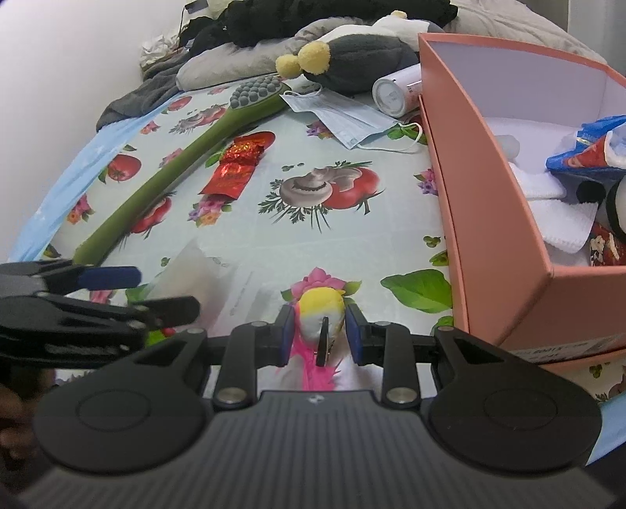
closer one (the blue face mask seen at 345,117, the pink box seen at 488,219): The pink box
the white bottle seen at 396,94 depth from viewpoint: 33.3 cm
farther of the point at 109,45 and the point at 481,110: The point at 109,45
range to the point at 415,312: 18.6 cm
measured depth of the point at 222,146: 40.3 cm
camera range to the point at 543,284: 6.4 cm
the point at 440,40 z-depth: 26.1 cm
